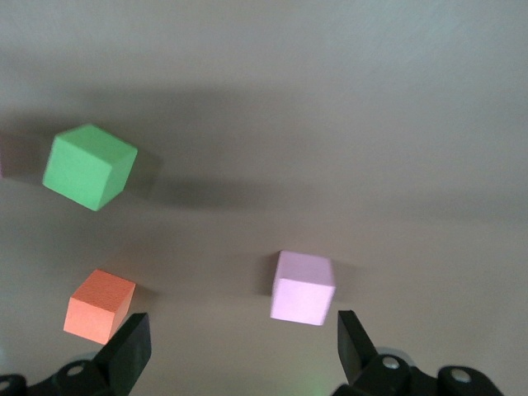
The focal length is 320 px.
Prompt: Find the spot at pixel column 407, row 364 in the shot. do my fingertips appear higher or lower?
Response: higher

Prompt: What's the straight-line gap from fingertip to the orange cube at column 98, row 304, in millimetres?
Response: 328 mm

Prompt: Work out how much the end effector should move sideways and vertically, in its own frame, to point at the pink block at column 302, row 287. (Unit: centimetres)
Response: 5 cm right and 6 cm down

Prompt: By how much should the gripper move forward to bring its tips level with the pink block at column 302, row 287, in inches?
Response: 8 in

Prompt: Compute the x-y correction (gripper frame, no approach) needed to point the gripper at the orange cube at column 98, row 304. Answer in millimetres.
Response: 203 mm left and 104 mm down

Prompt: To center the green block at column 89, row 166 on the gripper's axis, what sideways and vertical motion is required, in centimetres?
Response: 17 cm left and 7 cm up

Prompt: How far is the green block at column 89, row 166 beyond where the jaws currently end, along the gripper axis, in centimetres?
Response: 17 cm

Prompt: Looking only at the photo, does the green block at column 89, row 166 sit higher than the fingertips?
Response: yes

